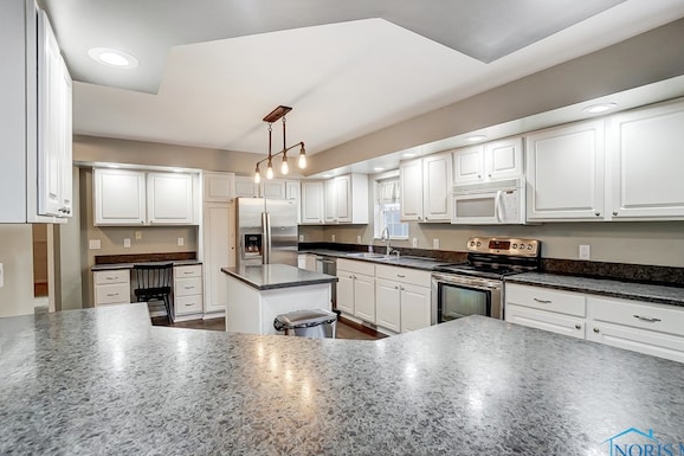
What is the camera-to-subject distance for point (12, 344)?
4.20ft

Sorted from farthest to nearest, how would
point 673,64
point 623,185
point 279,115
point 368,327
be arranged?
point 368,327
point 279,115
point 623,185
point 673,64

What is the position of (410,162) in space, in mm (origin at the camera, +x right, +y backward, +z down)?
(833, -4130, -790)

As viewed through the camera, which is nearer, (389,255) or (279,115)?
(279,115)

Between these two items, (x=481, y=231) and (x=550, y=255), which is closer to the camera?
(x=550, y=255)

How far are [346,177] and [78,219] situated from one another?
12.0 ft

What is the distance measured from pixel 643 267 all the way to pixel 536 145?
120 cm

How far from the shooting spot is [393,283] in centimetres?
390

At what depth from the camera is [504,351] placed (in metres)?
1.09

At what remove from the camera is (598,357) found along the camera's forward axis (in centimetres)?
102

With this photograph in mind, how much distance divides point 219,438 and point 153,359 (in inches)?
22.5

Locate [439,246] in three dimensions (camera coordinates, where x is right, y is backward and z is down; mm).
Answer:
(1205, -4148, 233)

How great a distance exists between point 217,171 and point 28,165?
402 cm

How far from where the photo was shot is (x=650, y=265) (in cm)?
236

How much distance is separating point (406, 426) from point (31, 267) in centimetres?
253

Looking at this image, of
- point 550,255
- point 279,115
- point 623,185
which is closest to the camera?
point 623,185

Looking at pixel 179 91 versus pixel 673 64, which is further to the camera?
pixel 179 91

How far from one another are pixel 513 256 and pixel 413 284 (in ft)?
3.36

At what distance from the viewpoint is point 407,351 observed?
1.10m

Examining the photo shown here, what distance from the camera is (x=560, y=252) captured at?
9.49ft

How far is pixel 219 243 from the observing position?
5.17m

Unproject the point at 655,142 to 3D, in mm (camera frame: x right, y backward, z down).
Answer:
(2039, -2145, -554)

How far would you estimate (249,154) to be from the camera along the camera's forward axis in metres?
5.42
